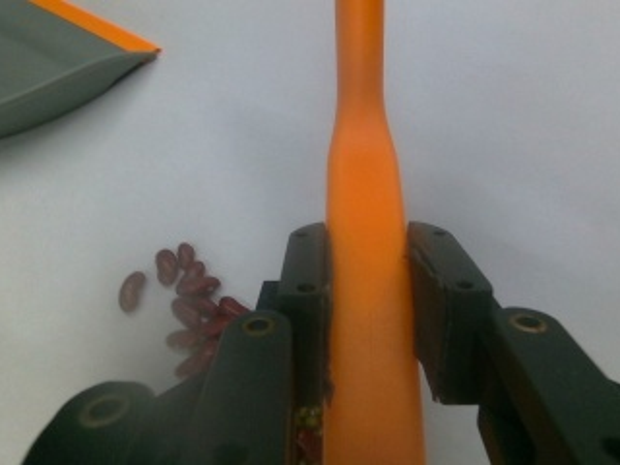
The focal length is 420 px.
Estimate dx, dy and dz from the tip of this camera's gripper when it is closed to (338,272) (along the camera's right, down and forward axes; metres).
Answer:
(-0.008, 0.002, -0.021)

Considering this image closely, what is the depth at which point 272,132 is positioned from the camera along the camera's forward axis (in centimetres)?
21.5

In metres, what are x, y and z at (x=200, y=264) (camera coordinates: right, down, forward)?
(-0.047, 0.014, 0.182)

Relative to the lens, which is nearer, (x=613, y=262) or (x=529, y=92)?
(x=613, y=262)

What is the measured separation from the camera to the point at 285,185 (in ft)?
0.657

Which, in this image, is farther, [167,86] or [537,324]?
[167,86]

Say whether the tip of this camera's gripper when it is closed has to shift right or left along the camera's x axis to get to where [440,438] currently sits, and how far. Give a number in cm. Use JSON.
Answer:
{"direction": "right", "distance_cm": 3.3}

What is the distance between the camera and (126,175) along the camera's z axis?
0.207 metres

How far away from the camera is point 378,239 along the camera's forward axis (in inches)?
3.62

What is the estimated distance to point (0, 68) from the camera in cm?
24.2

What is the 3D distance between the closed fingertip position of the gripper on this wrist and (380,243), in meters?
0.020

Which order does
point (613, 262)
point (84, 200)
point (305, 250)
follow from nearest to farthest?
point (305, 250)
point (613, 262)
point (84, 200)

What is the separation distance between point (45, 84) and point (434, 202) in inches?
7.54

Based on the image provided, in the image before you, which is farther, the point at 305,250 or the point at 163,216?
the point at 163,216

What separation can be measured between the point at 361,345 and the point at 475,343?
21 mm

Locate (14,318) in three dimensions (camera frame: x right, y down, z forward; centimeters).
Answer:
(-12.1, 3.5, 17.7)

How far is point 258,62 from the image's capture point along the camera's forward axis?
24.0 cm

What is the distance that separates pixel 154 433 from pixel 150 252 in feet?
0.457

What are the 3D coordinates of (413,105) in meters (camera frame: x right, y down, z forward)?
(0.055, -0.067, 0.220)

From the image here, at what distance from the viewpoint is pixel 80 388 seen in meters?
0.162

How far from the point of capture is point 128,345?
0.168m

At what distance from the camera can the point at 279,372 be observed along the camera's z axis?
5.8 centimetres

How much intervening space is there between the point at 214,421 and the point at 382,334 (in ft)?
0.137

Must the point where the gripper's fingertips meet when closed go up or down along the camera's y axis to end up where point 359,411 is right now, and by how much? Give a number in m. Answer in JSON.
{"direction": "down", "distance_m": 0.026}

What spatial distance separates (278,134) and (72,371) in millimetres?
137

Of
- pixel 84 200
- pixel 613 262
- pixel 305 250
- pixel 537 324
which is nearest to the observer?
pixel 537 324

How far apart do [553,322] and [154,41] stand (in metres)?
0.261
